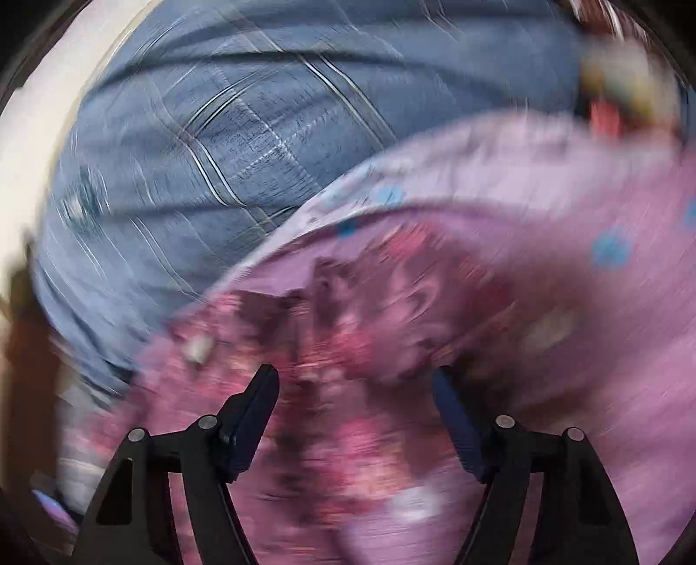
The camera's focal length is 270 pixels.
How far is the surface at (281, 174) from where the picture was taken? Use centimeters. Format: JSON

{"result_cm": 23.4}

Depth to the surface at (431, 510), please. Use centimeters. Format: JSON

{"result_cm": 9.5}

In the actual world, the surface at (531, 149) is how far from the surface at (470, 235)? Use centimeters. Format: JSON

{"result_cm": 7.4}

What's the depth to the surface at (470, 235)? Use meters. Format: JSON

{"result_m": 0.130}

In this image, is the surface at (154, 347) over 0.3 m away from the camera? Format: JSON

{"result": true}

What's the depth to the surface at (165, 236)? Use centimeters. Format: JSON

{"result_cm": 27.2}

